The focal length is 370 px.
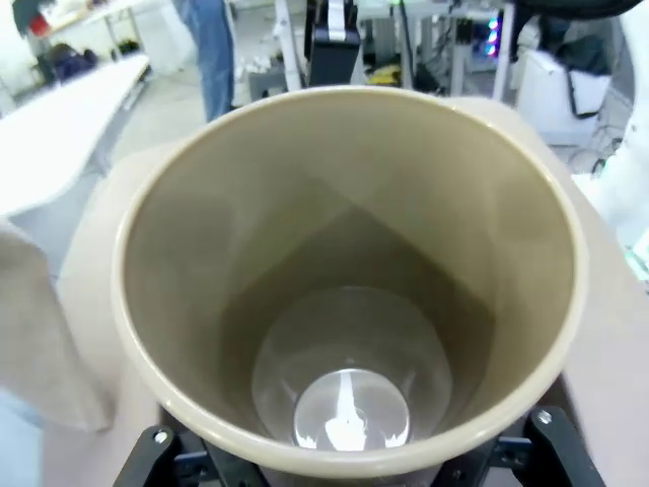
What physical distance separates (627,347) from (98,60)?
3794mm

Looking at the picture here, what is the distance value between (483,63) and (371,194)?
9.748 ft

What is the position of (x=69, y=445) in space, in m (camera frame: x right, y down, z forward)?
(-0.221, 0.154, 0.226)

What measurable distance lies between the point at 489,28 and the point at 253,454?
10.107 feet

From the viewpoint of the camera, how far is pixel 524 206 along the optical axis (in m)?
0.102

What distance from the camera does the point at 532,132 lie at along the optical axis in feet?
1.407

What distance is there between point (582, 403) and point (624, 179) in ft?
1.283

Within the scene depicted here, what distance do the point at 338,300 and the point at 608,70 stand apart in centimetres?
214.8

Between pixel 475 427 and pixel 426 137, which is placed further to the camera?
pixel 426 137

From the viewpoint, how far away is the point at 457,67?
165.4 centimetres

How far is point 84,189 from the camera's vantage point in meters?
0.586

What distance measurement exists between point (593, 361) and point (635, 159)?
34.1 centimetres

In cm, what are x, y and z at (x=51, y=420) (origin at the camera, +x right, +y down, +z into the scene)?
(-24.8, 13.9, 23.5)

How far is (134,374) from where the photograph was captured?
265mm

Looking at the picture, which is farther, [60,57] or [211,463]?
[60,57]

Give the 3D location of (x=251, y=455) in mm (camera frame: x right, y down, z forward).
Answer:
(-15, 36, 62)

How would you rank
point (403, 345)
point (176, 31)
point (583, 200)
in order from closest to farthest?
point (403, 345) < point (583, 200) < point (176, 31)

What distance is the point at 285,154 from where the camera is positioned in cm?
13.2

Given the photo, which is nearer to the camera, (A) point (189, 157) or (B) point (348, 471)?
(B) point (348, 471)

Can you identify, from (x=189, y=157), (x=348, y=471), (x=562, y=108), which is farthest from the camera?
(x=562, y=108)

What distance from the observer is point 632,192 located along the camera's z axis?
40.8 cm

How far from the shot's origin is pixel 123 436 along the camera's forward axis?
0.234 metres

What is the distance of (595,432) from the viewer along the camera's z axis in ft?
0.683
